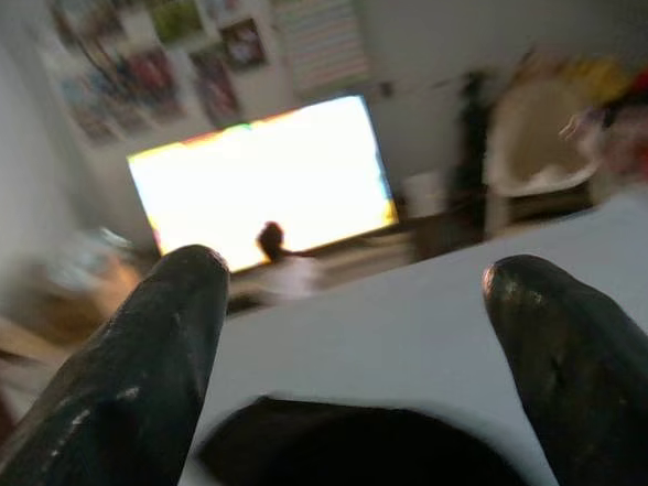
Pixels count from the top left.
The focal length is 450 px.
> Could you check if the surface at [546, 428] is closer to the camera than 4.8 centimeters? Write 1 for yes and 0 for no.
0
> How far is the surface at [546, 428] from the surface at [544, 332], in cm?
approx 1.7 centimeters
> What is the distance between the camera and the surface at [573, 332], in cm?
That's 7.1 centimeters.
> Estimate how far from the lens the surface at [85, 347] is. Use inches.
It's 2.5 inches away.
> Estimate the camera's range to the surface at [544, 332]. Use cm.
Maybe 7.9 centimeters.
